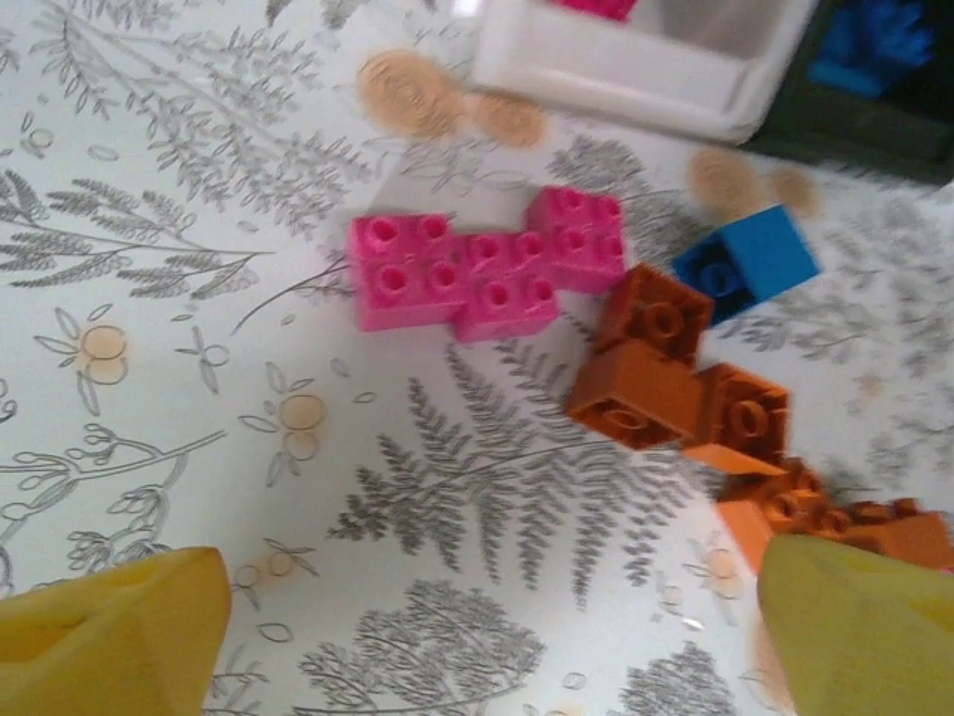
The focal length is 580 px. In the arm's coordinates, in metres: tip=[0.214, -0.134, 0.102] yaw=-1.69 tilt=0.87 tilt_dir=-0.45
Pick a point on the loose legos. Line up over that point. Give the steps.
Loose legos: at (656, 373)
Spot straight below the gripper: (387, 573)
Offset right in the image ~ 0.076 m
Offset up in the image ~ 0.058 m
Image right, in the arm's axes = (cos(yaw), sin(yaw)) = (cos(-1.69), sin(-1.69)) = (-0.119, -0.993)
Image up, in the arm's axes = (-sin(yaw), cos(yaw)) = (0.993, -0.119)
Move = offset right * image right + offset up * image up = 0.076 * (-0.119, -0.993) + 0.058 * (0.993, -0.119) = (0.049, -0.082) m
Goal = tip + move = (0.214, -0.134) + (0.049, -0.082) = (0.263, -0.216) m
Length of the move = sqrt(0.049**2 + (-0.082)**2) = 0.096 m
Already lined up (within 0.02 m)? 0.096 >= 0.02, so no
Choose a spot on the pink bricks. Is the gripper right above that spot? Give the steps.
Pink bricks: at (447, 276)
Spot straight below the gripper: (387, 573)
Offset right in the image ~ 0.010 m
Offset up in the image ~ 0.087 m
Image right, in the arm's axes = (cos(yaw), sin(yaw)) = (cos(-1.69), sin(-1.69)) = (-0.119, -0.993)
Image up, in the arm's axes = (-sin(yaw), cos(yaw)) = (0.993, -0.119)
Move = offset right * image right + offset up * image up = 0.010 * (-0.119, -0.993) + 0.087 * (0.993, -0.119) = (0.085, -0.020) m
Goal = tip + move = (0.214, -0.134) + (0.085, -0.020) = (0.299, -0.154) m
Length of the move = sqrt(0.085**2 + (-0.020)**2) = 0.087 m
Lined up (within 0.02 m)? 0.087 >= 0.02, so no
